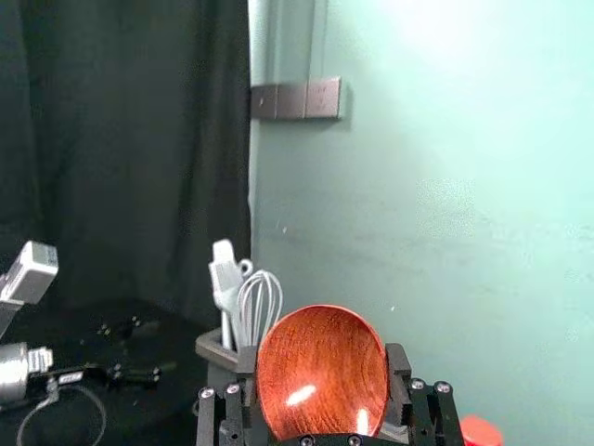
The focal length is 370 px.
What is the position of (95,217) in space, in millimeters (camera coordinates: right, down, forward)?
(-448, -14, 809)

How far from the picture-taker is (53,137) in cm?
72.9

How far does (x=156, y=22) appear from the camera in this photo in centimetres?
81.4

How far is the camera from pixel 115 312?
2.659 feet

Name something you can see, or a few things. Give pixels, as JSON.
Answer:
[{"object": "bowl", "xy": [323, 372]}]

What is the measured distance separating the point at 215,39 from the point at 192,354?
74.5 cm

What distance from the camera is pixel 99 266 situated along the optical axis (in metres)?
0.83

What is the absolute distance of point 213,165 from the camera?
958 mm

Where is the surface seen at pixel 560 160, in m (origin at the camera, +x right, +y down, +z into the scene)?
(0.471, -0.114, 0.647)

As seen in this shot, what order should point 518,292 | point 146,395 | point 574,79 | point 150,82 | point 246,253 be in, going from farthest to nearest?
point 246,253 > point 150,82 > point 518,292 > point 574,79 > point 146,395

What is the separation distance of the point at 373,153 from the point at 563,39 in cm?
38.8

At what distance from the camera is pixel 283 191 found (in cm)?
97.7

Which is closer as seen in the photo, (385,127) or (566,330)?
(566,330)

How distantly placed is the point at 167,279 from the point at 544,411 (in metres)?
0.88

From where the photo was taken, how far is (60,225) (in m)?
0.77

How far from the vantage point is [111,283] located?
0.86 meters

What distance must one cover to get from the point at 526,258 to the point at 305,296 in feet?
1.69

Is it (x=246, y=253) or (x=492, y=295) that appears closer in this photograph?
(x=492, y=295)
